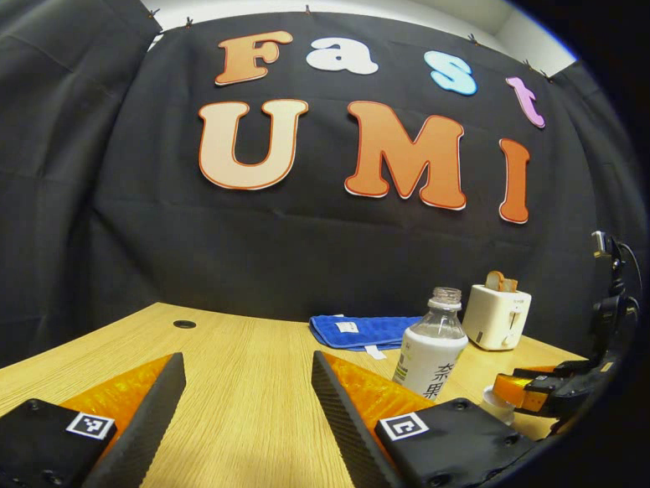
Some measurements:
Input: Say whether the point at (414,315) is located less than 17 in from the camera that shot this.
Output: no
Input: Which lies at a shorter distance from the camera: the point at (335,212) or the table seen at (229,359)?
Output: table seen at (229,359)
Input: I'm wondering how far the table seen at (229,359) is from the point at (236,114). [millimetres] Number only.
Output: 708
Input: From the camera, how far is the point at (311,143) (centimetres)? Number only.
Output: 68.1
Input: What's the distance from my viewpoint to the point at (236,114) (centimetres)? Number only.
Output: 65.7
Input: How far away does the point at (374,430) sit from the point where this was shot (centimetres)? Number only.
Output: 7.3
